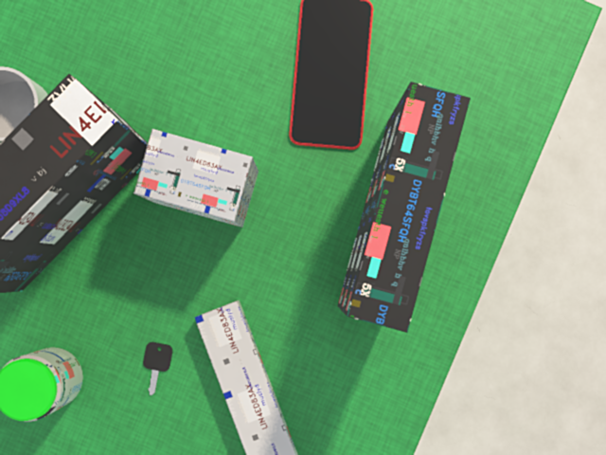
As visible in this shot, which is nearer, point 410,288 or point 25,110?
point 410,288

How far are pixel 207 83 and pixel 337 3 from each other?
15.5 centimetres

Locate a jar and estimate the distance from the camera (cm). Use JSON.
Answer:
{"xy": [39, 384], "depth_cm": 115.3}

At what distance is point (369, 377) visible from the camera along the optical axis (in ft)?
4.245

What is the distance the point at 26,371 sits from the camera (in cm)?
115.4

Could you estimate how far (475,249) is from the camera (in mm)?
1298

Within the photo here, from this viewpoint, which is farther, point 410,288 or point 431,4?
point 431,4

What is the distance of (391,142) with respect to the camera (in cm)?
106.7

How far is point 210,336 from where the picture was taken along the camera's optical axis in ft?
4.119

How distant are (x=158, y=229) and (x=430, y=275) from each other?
27.9 cm

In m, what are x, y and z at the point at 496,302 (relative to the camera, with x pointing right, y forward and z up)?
(0.300, 1.986, -0.117)

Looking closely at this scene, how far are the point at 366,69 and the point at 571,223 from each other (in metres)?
0.793

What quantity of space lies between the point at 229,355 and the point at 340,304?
0.406 ft

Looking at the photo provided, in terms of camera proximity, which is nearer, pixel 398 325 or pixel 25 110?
pixel 398 325

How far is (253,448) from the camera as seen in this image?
1252 millimetres

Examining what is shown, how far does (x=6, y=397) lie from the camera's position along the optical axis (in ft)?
3.783

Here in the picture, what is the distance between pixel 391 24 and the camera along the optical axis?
1.305m

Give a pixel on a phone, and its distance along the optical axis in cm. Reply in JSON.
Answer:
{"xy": [331, 73], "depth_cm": 129.5}

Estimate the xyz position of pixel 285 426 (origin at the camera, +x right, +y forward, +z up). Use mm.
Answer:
(-17, 1267, -196)
